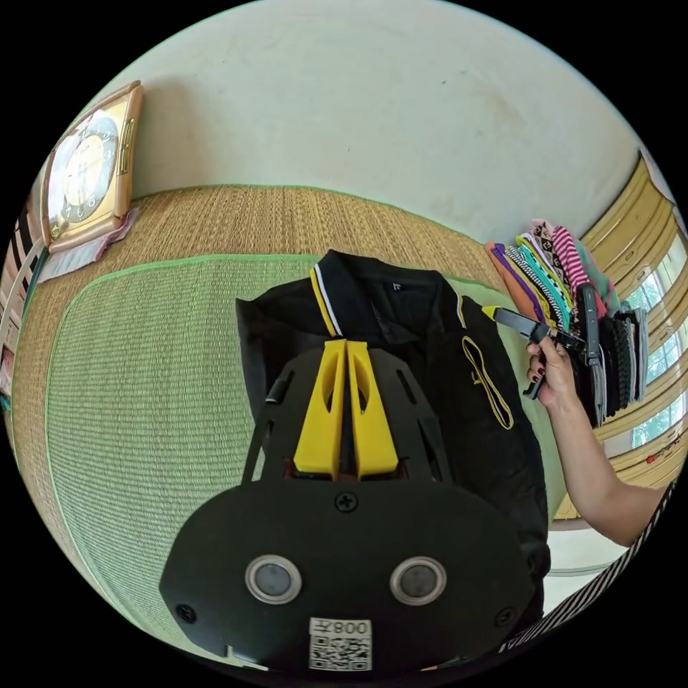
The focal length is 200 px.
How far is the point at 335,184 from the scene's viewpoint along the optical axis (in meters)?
0.365

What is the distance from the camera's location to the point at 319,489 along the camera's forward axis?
1.97 inches

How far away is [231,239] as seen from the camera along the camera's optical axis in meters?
0.235

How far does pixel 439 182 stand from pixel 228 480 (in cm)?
69.5

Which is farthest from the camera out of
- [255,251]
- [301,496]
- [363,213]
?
[363,213]

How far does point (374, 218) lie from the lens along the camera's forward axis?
36.4 centimetres

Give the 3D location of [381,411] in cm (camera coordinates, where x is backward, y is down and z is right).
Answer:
(-7.9, 2.4, 1.4)

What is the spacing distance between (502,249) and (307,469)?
31.14 inches

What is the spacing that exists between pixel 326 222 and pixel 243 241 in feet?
0.484

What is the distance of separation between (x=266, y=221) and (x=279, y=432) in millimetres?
326

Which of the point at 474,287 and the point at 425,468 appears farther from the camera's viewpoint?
the point at 474,287

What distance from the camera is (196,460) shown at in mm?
135

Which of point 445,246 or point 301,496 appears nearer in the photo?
point 301,496

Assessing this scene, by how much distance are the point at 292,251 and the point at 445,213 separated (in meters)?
0.502

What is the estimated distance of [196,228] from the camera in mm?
224

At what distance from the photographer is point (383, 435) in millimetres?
70

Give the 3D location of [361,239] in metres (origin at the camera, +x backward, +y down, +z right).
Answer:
(-0.319, -0.192, 0.024)

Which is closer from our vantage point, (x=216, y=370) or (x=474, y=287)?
(x=216, y=370)

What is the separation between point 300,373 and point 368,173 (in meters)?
0.490

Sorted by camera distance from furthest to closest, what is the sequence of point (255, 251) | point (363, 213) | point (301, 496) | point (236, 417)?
1. point (363, 213)
2. point (255, 251)
3. point (236, 417)
4. point (301, 496)

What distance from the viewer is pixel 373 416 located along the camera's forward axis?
3.05 inches

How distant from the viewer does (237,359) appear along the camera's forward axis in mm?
184

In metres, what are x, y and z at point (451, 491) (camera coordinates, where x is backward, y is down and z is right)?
(-0.047, 0.042, 0.031)
